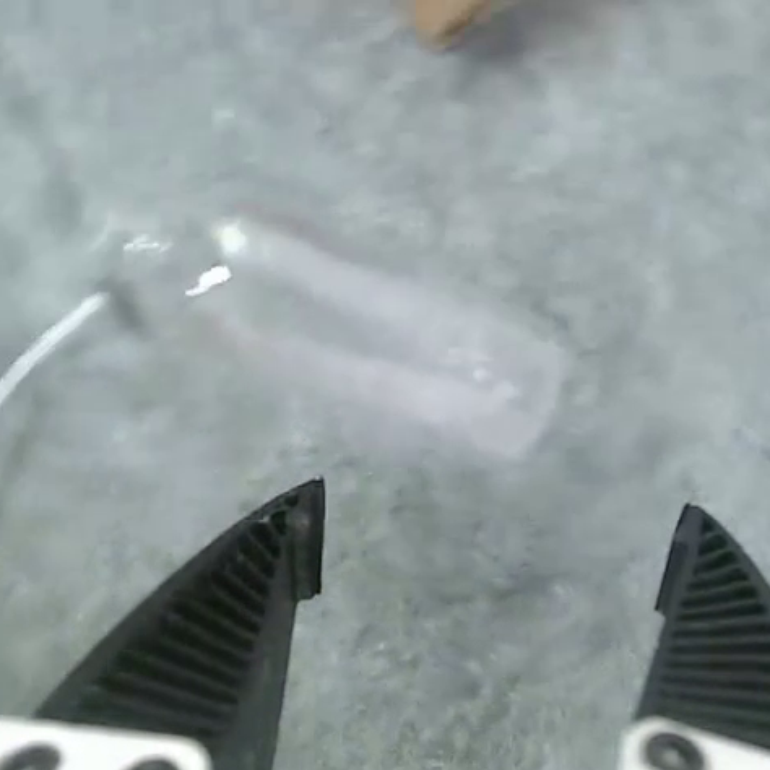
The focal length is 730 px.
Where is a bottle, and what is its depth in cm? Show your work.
Position in the image: (242, 288)
Opposite edges: (121, 247), (555, 402)
Span in pixels = sqrt((555 - 121)^2 + (402 - 247)^2) = 461 px
Real span: about 13.4 cm
Distance = focal length * real span / span in pixels = 730 * 13.4 / 461 = 21.2 cm
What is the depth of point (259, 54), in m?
0.19
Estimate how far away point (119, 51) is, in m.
0.18
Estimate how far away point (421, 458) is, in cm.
22.0
